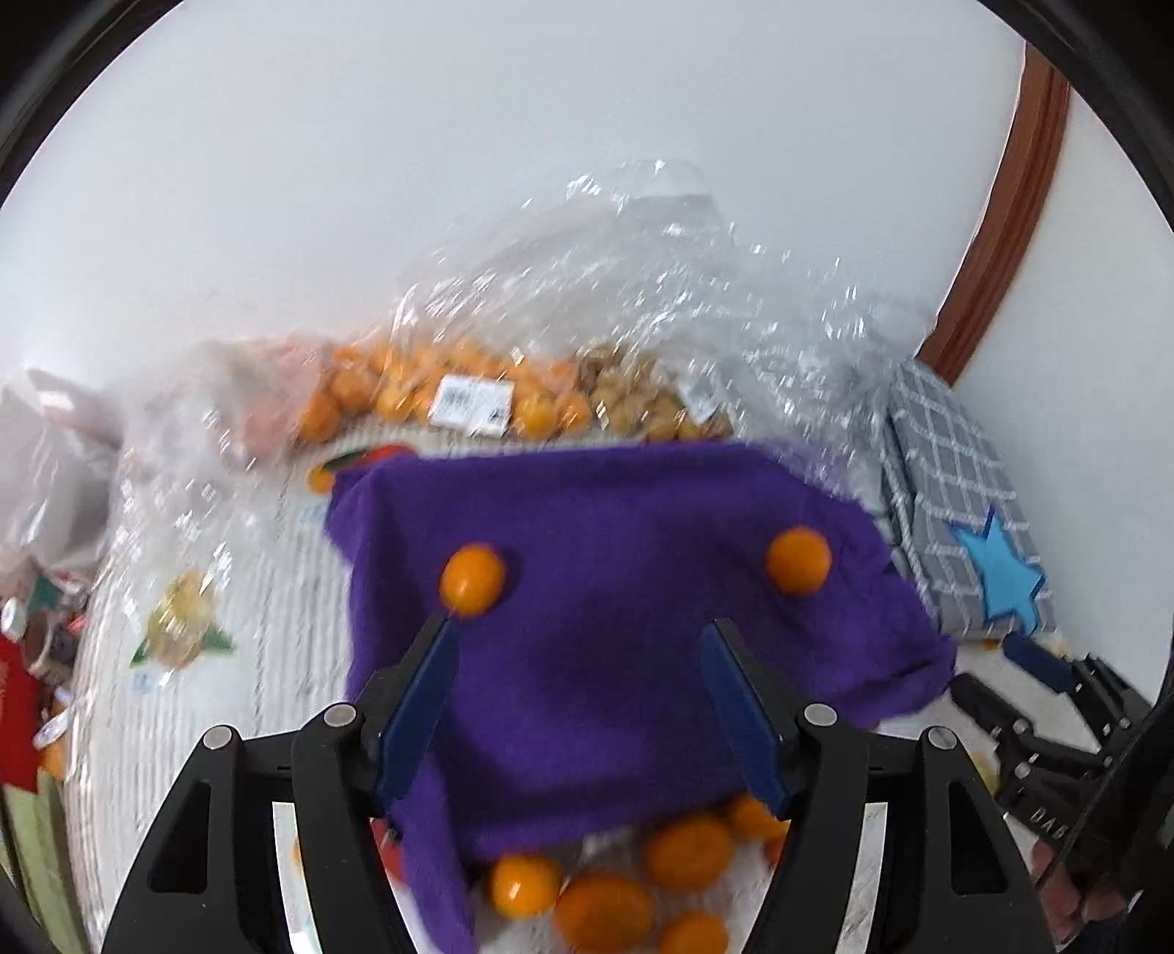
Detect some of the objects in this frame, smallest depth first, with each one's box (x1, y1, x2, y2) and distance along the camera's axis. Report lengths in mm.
1. orange fruit: [489, 854, 562, 920], 129 mm
2. orange fruit: [643, 813, 733, 894], 145 mm
3. orange fruit: [723, 793, 789, 840], 159 mm
4. purple cloth: [327, 445, 955, 954], 208 mm
5. orange fruit: [440, 543, 506, 618], 218 mm
6. orange fruit: [766, 526, 832, 597], 249 mm
7. orange fruit: [299, 392, 341, 443], 290 mm
8. orange fruit: [330, 368, 378, 414], 313 mm
9. orange fruit: [374, 385, 413, 423], 315 mm
10. orange fruit: [412, 380, 439, 423], 317 mm
11. orange fruit: [514, 395, 558, 441], 317 mm
12. orange fruit: [332, 343, 364, 365], 321 mm
13. orange fruit: [556, 391, 594, 433], 333 mm
14. clear plastic bag: [374, 162, 932, 492], 338 mm
15. gray checkered cushion: [876, 361, 1056, 638], 343 mm

